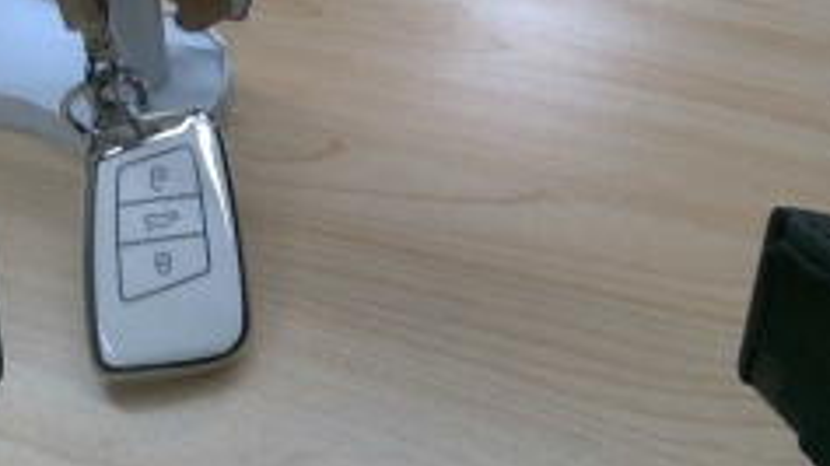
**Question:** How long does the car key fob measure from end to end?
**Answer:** 7 cm

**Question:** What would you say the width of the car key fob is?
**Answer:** 4 cm

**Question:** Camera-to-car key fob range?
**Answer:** 19 cm

